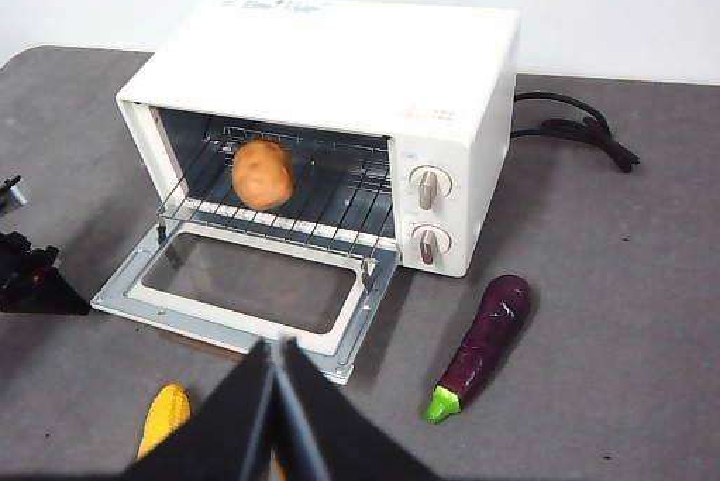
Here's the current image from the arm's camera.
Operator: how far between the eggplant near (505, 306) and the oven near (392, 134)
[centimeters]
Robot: They're about 19.6 centimeters apart.
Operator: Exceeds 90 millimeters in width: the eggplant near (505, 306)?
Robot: no
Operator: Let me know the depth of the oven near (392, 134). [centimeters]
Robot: Its depth is about 53.4 centimeters.
